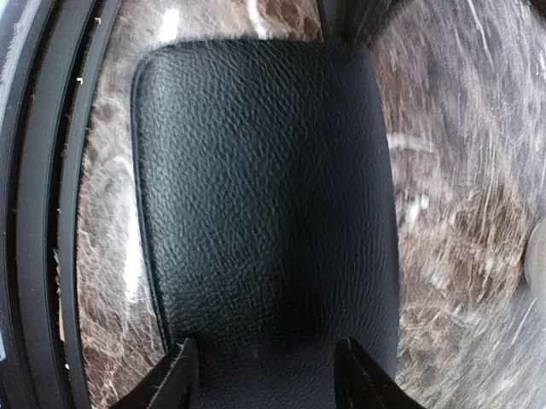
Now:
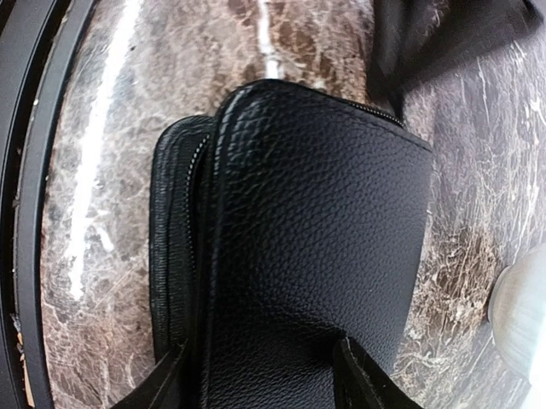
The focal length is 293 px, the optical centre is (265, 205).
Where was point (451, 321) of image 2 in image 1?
[480, 275]
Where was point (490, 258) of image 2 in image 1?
[517, 210]
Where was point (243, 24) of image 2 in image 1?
[236, 6]
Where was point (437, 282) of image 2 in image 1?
[455, 227]
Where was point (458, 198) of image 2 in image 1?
[467, 141]
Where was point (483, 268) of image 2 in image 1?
[510, 220]
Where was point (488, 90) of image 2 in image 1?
[489, 41]
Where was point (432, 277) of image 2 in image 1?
[449, 220]
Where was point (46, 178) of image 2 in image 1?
[88, 129]
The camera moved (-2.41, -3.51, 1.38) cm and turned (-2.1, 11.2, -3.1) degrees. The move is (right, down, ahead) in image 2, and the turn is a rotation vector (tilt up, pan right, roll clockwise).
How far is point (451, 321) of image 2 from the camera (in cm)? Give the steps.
Match in image 1: (480, 275)
Lens distortion: too large to triangulate
Estimated depth ≈ 16.7 cm
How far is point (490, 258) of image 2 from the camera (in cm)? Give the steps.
Match in image 1: (517, 210)
Lens distortion: too large to triangulate
Estimated depth ≈ 17.7 cm
